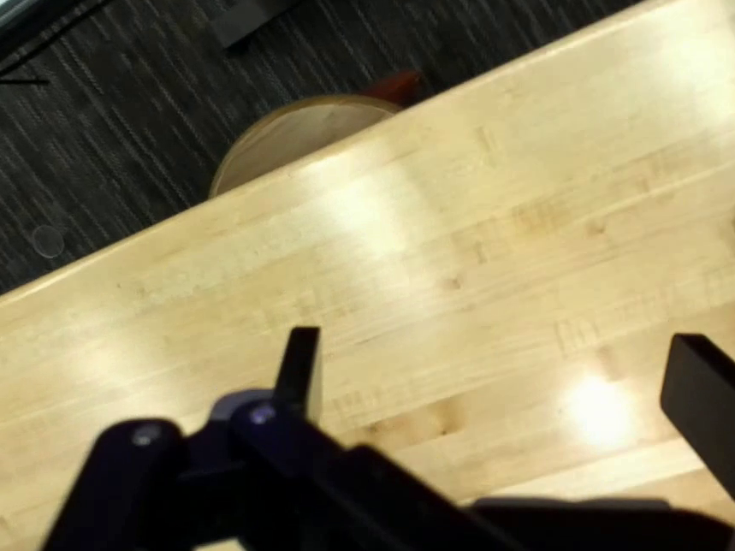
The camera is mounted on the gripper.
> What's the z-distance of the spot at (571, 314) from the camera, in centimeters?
38.8
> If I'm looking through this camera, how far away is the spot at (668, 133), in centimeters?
34.8
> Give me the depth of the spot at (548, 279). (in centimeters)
38.4
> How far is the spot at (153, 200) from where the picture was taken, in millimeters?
1389
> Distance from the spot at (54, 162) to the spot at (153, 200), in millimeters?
233
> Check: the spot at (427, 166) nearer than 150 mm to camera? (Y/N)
N
